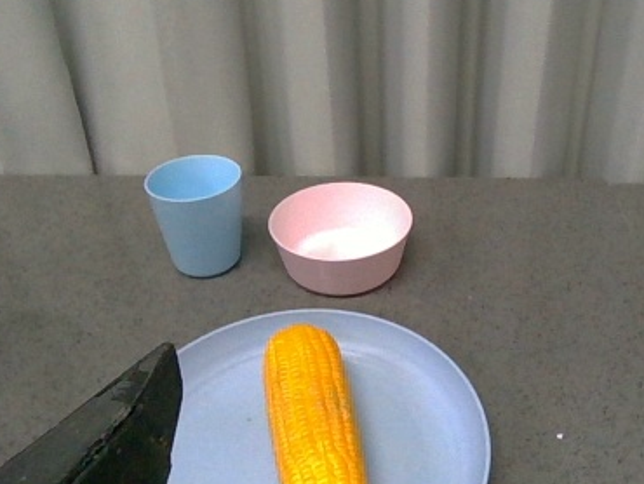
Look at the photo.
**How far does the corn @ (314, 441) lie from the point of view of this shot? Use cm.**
38.6 cm

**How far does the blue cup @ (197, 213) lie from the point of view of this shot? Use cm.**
55.3 cm

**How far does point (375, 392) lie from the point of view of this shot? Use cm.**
46.1 cm

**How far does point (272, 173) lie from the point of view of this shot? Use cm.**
77.2 cm

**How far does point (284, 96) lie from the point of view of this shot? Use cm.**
71.2 cm

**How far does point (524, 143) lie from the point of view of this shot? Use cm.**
70.1 cm

